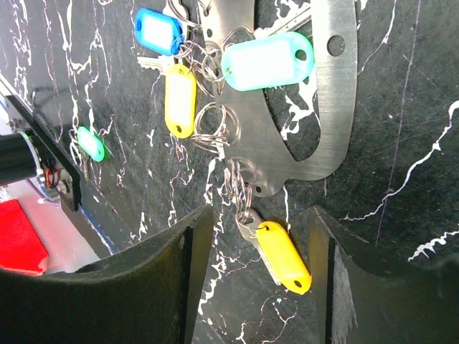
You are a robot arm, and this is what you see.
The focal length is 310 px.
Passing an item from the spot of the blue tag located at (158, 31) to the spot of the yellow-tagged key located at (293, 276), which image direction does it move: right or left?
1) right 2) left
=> 1)
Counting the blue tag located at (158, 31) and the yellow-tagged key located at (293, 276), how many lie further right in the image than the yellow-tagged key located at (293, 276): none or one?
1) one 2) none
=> 2)
